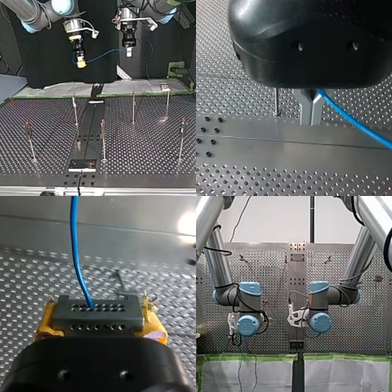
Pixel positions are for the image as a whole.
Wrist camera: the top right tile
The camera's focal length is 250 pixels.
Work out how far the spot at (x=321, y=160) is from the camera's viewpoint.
509 mm
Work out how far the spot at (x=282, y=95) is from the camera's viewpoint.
635 mm
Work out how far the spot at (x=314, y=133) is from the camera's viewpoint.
555 mm
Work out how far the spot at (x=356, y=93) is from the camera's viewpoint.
648 mm
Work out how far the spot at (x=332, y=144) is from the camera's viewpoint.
538 mm
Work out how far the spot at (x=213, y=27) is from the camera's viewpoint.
839 mm
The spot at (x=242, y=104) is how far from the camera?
606 mm
